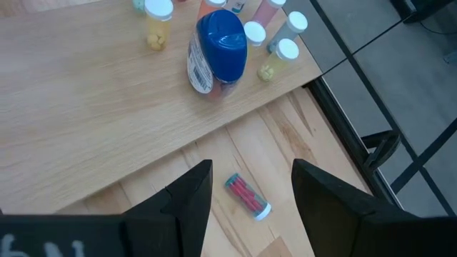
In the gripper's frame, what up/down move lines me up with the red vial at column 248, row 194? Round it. Shift 5 in down.
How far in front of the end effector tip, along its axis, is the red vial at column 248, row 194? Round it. The red vial at column 248, row 194 is 6 in ahead.
